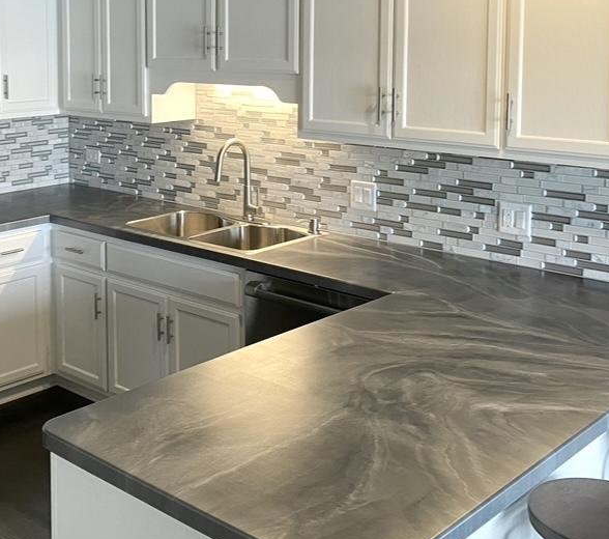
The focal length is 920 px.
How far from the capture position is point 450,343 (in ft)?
8.27

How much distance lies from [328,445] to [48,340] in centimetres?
293

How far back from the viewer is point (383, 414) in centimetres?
203

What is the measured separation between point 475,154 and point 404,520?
1.71 metres

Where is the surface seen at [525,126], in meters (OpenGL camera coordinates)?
(0.69, 0.45, -2.87)

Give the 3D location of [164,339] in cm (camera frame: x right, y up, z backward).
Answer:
(-60, -30, -393)

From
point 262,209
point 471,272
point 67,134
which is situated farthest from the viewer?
point 67,134

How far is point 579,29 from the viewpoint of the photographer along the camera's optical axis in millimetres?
2699

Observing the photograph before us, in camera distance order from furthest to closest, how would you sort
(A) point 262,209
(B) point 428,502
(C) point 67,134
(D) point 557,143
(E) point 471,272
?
(C) point 67,134 > (A) point 262,209 > (E) point 471,272 > (D) point 557,143 > (B) point 428,502

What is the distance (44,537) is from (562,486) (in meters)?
2.05

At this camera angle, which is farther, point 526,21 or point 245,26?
point 245,26

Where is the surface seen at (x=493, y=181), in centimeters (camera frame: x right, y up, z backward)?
(69, 32, -335)

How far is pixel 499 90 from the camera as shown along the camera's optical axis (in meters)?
2.92

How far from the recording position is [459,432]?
194 centimetres

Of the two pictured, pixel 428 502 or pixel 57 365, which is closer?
pixel 428 502

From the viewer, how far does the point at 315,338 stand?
2.55 metres

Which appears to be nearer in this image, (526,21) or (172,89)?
(526,21)

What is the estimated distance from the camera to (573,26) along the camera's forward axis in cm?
271

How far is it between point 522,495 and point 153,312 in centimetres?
241

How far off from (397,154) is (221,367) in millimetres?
1582

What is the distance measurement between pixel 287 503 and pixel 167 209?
292 cm

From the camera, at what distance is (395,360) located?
2.38 meters

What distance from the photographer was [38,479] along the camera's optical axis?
370 centimetres
